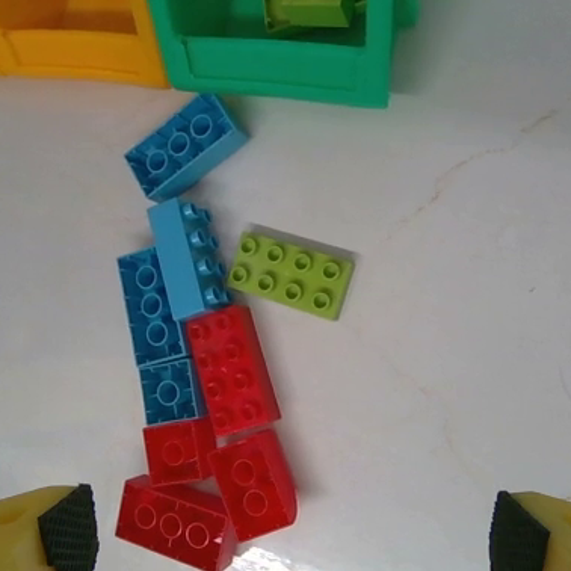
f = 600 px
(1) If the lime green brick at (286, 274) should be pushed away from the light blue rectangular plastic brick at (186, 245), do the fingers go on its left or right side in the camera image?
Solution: left
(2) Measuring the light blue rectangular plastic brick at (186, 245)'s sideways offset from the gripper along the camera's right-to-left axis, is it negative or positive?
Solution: positive
